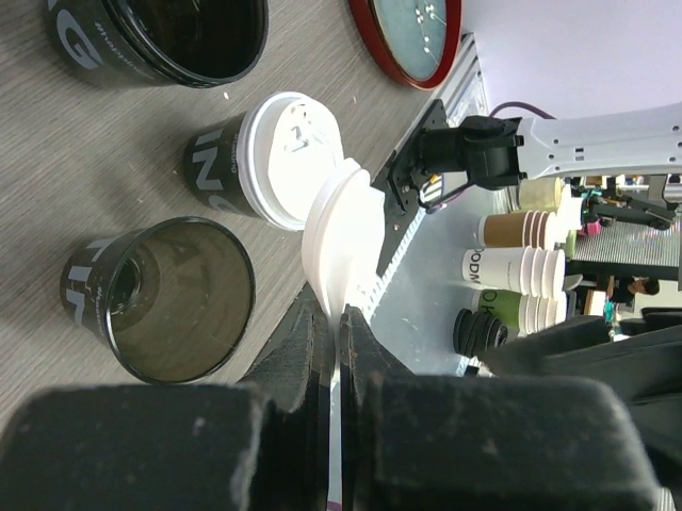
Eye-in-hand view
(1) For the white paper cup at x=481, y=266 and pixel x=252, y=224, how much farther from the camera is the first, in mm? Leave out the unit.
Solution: 401
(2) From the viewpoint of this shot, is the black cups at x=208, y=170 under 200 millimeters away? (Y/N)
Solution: N
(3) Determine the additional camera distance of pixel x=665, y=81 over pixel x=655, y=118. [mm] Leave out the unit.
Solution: 242
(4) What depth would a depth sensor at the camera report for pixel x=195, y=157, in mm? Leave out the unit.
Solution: 287
